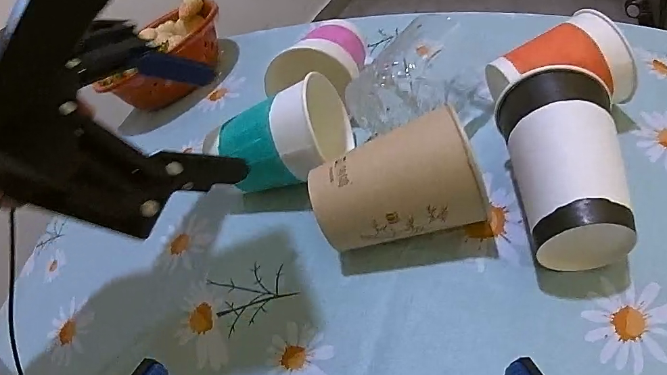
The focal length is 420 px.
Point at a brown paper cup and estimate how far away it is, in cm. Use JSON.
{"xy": [415, 180], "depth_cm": 19.8}
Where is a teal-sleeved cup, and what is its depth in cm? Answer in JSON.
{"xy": [298, 129], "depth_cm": 24.0}
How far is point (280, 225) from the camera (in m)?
0.285
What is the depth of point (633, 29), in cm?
28.5
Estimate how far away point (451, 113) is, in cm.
19.1
